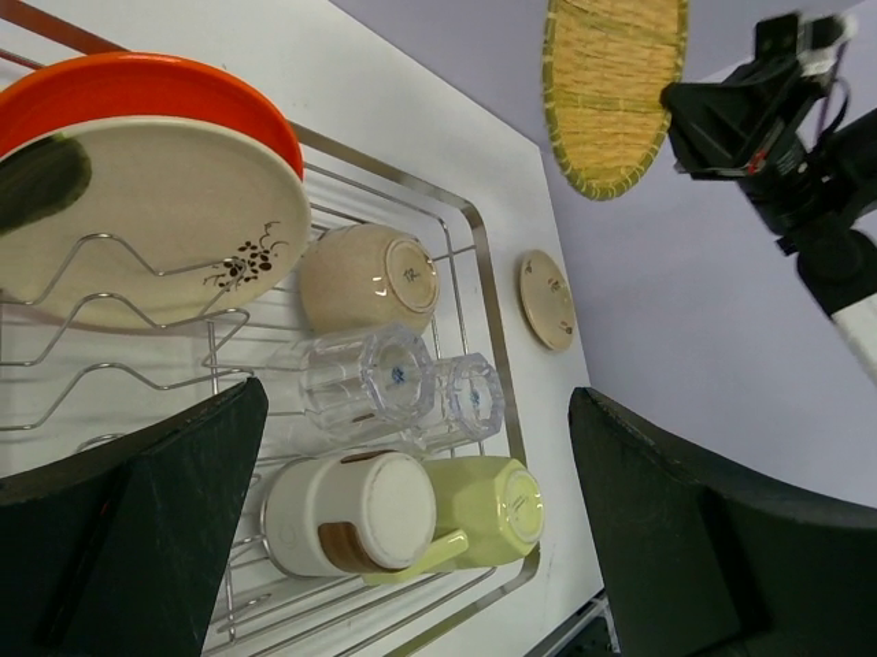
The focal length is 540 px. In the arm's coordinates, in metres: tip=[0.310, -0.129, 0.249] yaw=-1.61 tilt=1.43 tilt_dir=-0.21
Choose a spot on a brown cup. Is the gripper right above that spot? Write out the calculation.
Brown cup: pixel (350, 511)
Going straight down, the gripper lands at: (85, 486)
Gap right in the picture ≈ 0.099 m
Gap up in the picture ≈ -0.007 m
Picture right, in the arm's axes = (cos(yaw), sin(yaw)) = (cos(-1.61), sin(-1.61)) = (-0.039, -0.999)
Picture up, in the arm's axes = (-sin(yaw), cos(yaw)) = (0.999, -0.039)
Move = gap right × picture right + gap up × picture up = 0.099 × (-0.039, -0.999) + (-0.007) × (0.999, -0.039) = (-0.011, -0.099) m
Goal = tip + move = (0.310, -0.129) + (-0.011, -0.099) = (0.299, -0.228) m
Length of the move = √((-0.011)² + (-0.099)²) = 0.100 m
Lined up (within 0.02 m)? 0.100 ≥ 0.02, so no
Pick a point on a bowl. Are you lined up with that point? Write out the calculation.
Bowl: pixel (367, 278)
Going straight down, the gripper lands at: (85, 486)
Gap right in the picture ≈ 0.111 m
Gap up in the picture ≈ 0.153 m
Picture right, in the arm's axes = (cos(yaw), sin(yaw)) = (cos(-1.61), sin(-1.61)) = (-0.039, -0.999)
Picture up, in the arm's axes = (-sin(yaw), cos(yaw)) = (0.999, -0.039)
Move = gap right × picture right + gap up × picture up = 0.111 × (-0.039, -0.999) + 0.153 × (0.999, -0.039) = (0.149, -0.117) m
Goal = tip + move = (0.310, -0.129) + (0.149, -0.117) = (0.459, -0.246) m
Length of the move = √(0.149² + (-0.117)²) = 0.189 m
Lined up (within 0.02 m)? 0.189 ≥ 0.02, so no
